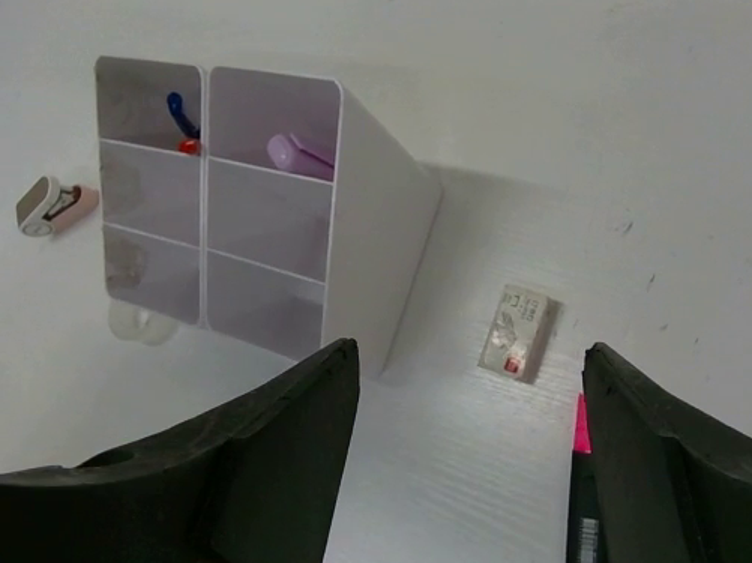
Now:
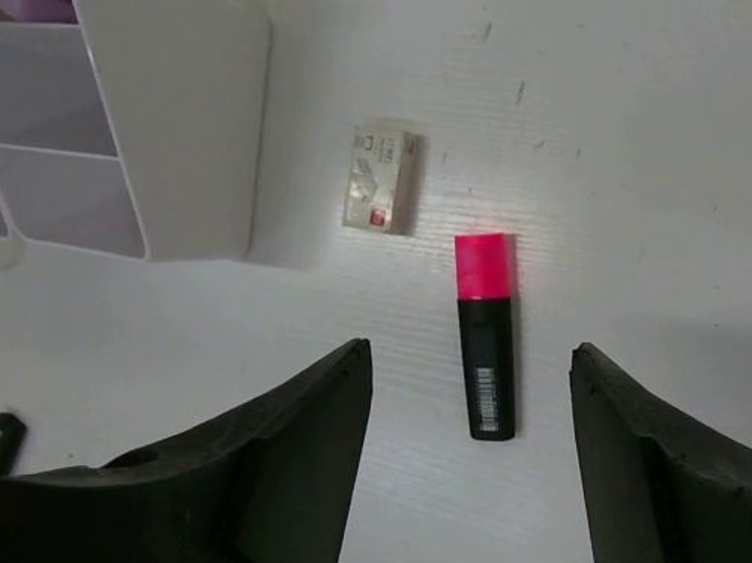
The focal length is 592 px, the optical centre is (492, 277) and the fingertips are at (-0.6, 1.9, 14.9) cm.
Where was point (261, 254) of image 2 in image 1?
[392, 377]
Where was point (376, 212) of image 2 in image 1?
[511, 360]
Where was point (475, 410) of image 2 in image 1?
[573, 558]
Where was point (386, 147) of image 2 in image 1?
[530, 307]
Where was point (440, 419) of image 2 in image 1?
[538, 562]
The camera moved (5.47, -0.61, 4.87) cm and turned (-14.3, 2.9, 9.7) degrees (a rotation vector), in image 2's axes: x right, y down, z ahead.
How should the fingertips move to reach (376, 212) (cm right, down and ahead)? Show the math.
In image 1: (511, 360)
Lens distortion: small
With the camera's turn undone = (511, 360) rotated by (14.3, -2.9, -9.7) degrees = (482, 210)
Disparity in x = 482 − 376 = 106 px
Pixels from centre = 482 − 492 = -10 px
Depth = (focal length × move right − pixels from centre × move ahead) ÷ disparity = (592 × 5.47 − (-10) × 4.87) ÷ 106 = (3238.24 − (-48.7)) ÷ 106 = 3286.94 ÷ 106 = 31.0 cm
Right of the camera = (x − centre x) × depth ÷ focal length = (376 − 492) × 31.0 ÷ 592 = -6.1 cm
Down from the camera = (y − centre y) × depth ÷ focal length = (212 − 277) × 31.0 ÷ 592 = -3.4 cm
Offset = (right, down, depth) − fingertips = (-6.1, -3.4, 31.0) − (-0.6, 1.9, 14.9) = (-5.5, -5.3, 16.1) cm
Would closing now pinch that exact spot? no
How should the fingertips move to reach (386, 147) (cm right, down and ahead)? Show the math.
In image 1: (530, 307)
Lens distortion: small
With the camera's turn undone = (530, 307) rotated by (14.3, -2.9, -9.7) degrees = (492, 154)
Disparity in x = 492 − 386 = 106 px
Pixels from centre = 492 − 492 = 0 px
Depth = (focal length × move right − pixels from centre × move ahead) ÷ disparity = (592 × 5.47 − 0 × 4.87) ÷ 106 = (3238.24 − 0) ÷ 106 = 3238.24 ÷ 106 = 30.5 cm
Right of the camera = (x − centre x) × depth ÷ focal length = (386 − 492) × 30.5 ÷ 592 = -5.5 cm
Down from the camera = (y − centre y) × depth ÷ focal length = (147 − 277) × 30.5 ÷ 592 = -6.7 cm
Offset = (right, down, depth) − fingertips = (-5.5, -6.7, 30.5) − (-0.6, 1.9, 14.9) = (-4.9, -8.6, 15.6) cm
Would closing now pinch that exact spot? no
